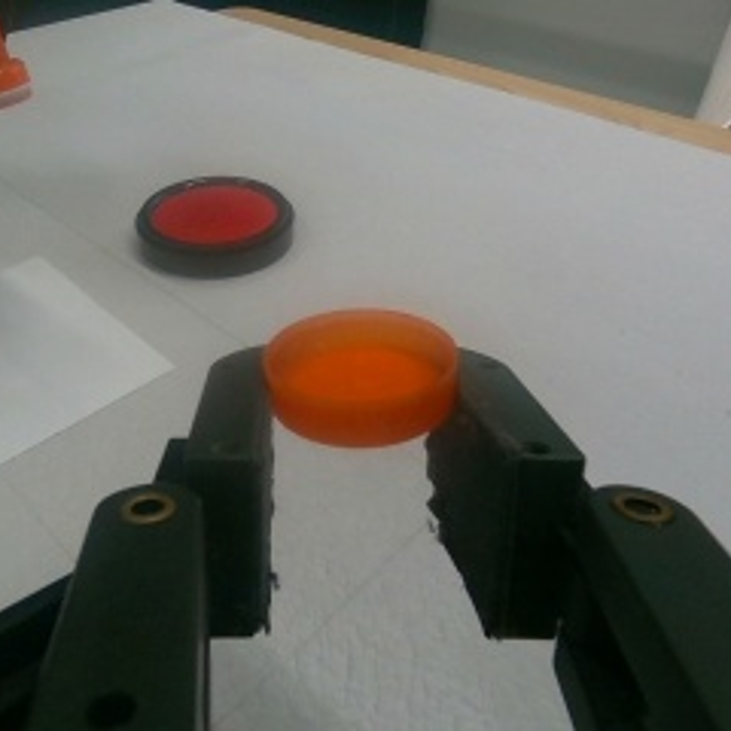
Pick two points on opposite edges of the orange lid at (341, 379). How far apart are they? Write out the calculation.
Physical size ≈ 2.7 cm
Opposite edges: (266, 379), (455, 379)
Apparent size = 455 - 266 = 189 px
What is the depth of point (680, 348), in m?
0.23
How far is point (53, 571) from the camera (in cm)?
17.1
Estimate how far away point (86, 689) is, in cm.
4.9
